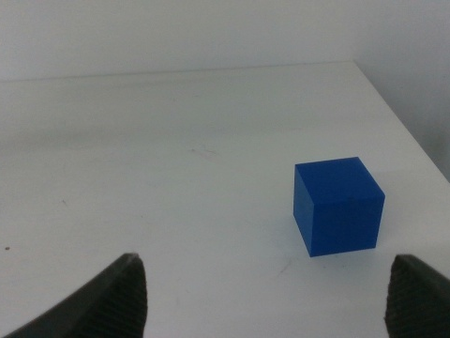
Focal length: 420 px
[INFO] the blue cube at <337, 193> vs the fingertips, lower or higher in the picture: Higher.
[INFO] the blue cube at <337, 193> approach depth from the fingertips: 168mm.
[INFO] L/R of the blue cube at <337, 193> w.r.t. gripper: Right.
